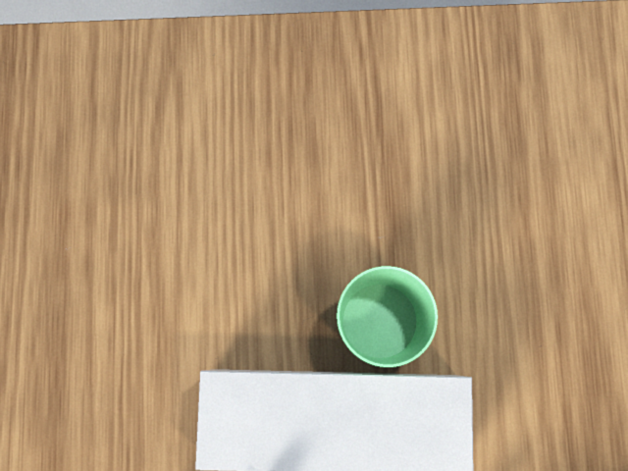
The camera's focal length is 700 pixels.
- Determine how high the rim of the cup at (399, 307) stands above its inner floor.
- ~6.8 cm
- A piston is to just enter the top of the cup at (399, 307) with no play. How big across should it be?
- ~6.6 cm
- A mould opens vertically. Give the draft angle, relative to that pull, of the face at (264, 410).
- ~90°
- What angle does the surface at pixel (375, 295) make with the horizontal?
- ~0°
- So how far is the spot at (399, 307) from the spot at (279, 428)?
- ~13.8 cm
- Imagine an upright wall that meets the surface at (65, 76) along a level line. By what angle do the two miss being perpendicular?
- ~0°
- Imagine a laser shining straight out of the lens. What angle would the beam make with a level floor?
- ~80°
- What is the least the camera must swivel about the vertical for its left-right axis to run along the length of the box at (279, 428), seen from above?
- ~1°
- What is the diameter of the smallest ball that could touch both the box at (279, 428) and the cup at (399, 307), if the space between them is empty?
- ~0.7 cm
